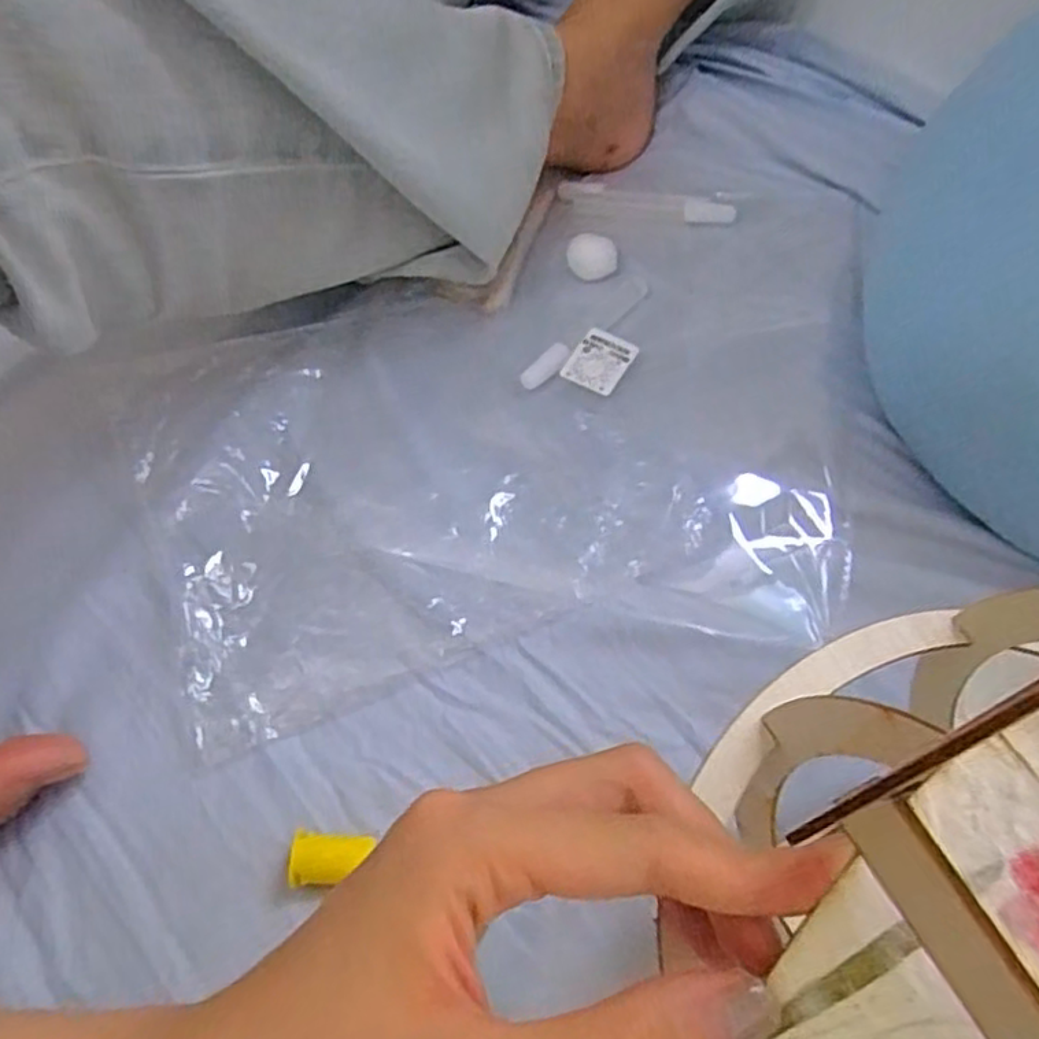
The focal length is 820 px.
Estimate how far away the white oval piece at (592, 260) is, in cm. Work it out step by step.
Edge pixels: (565, 257), (618, 257)
True span ≈ 3.1 cm
Apparent span = 618 - 565 = 53 px
Distance from the camera = focal length × true span / apparent span = 820 × 3.1 / 53 = 48.0 cm
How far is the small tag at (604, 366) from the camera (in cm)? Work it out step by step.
Edge pixels: (617, 336), (584, 389)
True span ≈ 3.3 cm
Apparent span = √((617 - 584)² + (389 - 336)²) = 62 px
Distance from the camera = focal length × true span / apparent span = 820 × 3.3 / 62 = 43.6 cm
